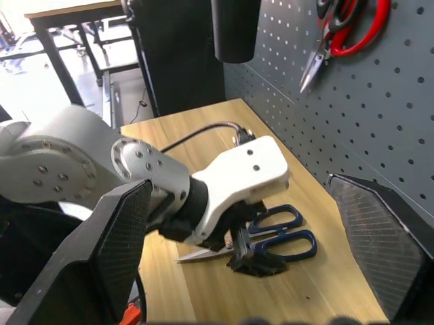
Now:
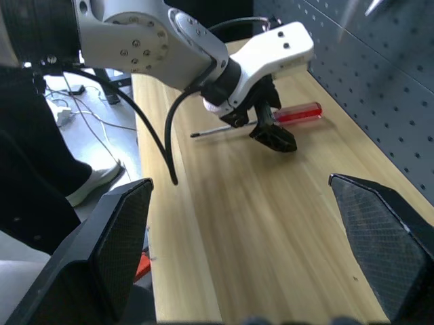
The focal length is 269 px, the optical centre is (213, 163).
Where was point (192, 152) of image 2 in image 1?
hidden
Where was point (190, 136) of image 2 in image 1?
hidden
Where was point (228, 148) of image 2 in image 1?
hidden
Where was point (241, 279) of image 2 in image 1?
[218, 307]
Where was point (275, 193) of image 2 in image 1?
hidden
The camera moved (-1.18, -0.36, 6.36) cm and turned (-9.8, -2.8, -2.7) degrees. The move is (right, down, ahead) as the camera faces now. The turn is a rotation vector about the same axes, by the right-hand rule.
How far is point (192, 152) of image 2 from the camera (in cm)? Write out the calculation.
Match in image 1: hidden, so can't triangulate
Depth ≈ 36.3 cm
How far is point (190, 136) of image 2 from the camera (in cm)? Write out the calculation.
Match in image 1: hidden, so can't triangulate
Depth ≈ 37.8 cm
